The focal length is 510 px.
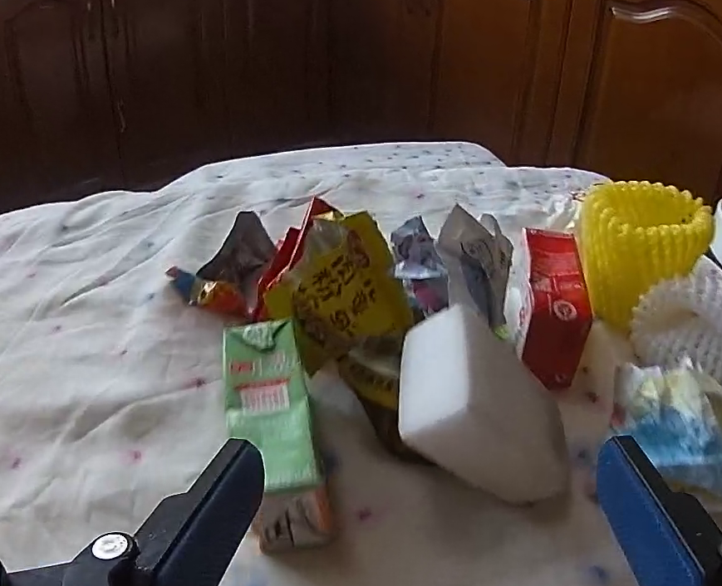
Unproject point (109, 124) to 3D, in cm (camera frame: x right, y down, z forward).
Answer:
(-73.0, -47.8, 128.8)

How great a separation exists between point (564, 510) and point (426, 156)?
20.33 inches

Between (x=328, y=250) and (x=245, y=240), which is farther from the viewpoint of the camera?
(x=245, y=240)

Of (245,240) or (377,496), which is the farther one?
(245,240)

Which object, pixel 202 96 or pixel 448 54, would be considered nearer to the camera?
pixel 448 54

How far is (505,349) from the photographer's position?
0.630 feet

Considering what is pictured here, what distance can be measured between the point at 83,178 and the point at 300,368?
1.419 metres

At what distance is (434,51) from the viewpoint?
3.665ft

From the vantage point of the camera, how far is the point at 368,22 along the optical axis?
130.1cm

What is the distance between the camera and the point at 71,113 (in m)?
1.209

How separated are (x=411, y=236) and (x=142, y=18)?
4.476 ft

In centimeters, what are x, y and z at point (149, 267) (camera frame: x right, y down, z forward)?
(-14.8, -1.8, 33.7)

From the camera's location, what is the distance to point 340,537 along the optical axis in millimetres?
186

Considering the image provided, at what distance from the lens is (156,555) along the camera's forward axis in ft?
0.237

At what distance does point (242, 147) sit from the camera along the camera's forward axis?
1.554 m

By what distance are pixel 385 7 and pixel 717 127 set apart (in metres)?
0.922

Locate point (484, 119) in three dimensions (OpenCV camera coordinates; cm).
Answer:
(26.3, -38.3, 105.6)

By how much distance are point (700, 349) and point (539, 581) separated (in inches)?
5.71

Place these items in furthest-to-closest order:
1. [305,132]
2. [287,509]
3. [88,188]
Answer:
[305,132]
[88,188]
[287,509]

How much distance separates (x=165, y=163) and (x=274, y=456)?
1.466m

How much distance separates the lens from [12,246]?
14.55 inches

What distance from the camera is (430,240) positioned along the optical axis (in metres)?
0.216

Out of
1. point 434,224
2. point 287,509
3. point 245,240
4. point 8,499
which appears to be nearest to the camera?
point 287,509
